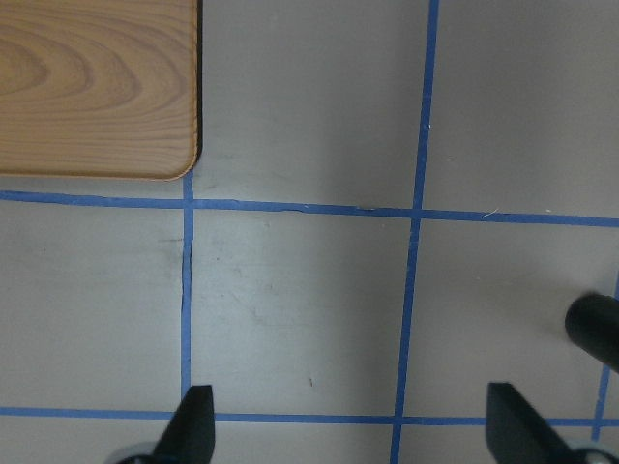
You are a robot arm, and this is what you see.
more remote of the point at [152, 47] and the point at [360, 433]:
The point at [360, 433]
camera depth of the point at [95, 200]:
46.0 cm
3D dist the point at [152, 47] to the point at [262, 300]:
27.9 cm
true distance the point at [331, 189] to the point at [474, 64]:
19.5 cm
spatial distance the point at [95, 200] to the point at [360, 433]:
38.8 cm
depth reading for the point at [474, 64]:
46.0 cm
